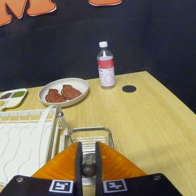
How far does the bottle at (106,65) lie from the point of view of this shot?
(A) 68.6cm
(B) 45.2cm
B
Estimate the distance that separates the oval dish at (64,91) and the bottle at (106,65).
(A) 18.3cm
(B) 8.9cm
A
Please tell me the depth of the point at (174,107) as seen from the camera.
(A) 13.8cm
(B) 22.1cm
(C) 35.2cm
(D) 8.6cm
C
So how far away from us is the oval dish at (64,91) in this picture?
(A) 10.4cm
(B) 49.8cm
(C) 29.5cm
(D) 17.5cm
B
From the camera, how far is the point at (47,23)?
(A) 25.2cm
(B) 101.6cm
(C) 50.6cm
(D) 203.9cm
C
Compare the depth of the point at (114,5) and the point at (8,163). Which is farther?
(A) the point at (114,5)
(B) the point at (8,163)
A
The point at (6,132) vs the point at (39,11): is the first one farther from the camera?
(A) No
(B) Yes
A
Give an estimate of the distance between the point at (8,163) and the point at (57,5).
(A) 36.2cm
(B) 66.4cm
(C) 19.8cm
B
